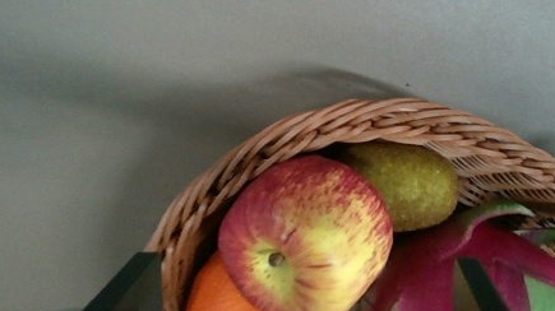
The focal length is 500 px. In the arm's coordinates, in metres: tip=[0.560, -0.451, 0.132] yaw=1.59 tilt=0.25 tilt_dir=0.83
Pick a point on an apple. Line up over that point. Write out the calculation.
Apple: at (305, 232)
Spot straight below the gripper: (299, 243)
Error right in the image ≈ 0.002 m
Error up in the image ≈ 0.004 m
Image right, in the arm's axes = (cos(yaw), sin(yaw)) = (cos(1.59), sin(1.59)) = (-0.019, 1.000)
Image up, in the arm's axes = (-sin(yaw), cos(yaw)) = (-1.000, -0.019)
Move = error right × image right + error up × image up = 0.002 × (-0.019, 1.000) + 0.004 × (-1.000, -0.019) = (-0.004, 0.002) m
New position = tip + move = (0.560, -0.451) + (-0.004, 0.002) = (0.556, -0.449) m
Length of the move = √((-0.004)² + 0.002²) = 0.004 m
Lined up to begin with (within 0.02 m)? 0.004 < 0.02, so yes
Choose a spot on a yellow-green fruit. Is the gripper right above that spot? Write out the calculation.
Yellow-green fruit: at (416, 181)
Spot straight below the gripper: (299, 243)
Error right in the image ≈ 0.062 m
Error up in the image ≈ 0.000 m
Image right, in the arm's axes = (cos(yaw), sin(yaw)) = (cos(1.59), sin(1.59)) = (-0.019, 1.000)
Image up, in the arm's axes = (-sin(yaw), cos(yaw)) = (-1.000, -0.019)
Move = error right × image right + error up × image up = 0.062 × (-0.019, 1.000) + 0.000 × (-1.000, -0.019) = (-0.001, 0.062) m
New position = tip + move = (0.560, -0.451) + (-0.001, 0.062) = (0.559, -0.389) m
Length of the move = √((-0.001)² + 0.062²) = 0.062 m
Lined up (within 0.02 m)? 0.062 ≥ 0.02, so no
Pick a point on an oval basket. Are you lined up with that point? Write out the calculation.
Oval basket: at (495, 163)
Spot straight below the gripper: (299, 243)
Error right in the image ≈ 0.112 m
Error up in the image ≈ -0.001 m
Image right, in the arm's axes = (cos(yaw), sin(yaw)) = (cos(1.59), sin(1.59)) = (-0.019, 1.000)
Image up, in the arm's axes = (-sin(yaw), cos(yaw)) = (-1.000, -0.019)
Move = error right × image right + error up × image up = 0.112 × (-0.019, 1.000) + (-0.001) × (-1.000, -0.019) = (-0.001, 0.112) m
New position = tip + move = (0.560, -0.451) + (-0.001, 0.112) = (0.559, -0.339) m
Length of the move = √((-0.001)² + 0.112²) = 0.112 m
Lined up (within 0.02 m)? 0.112 ≥ 0.02, so no
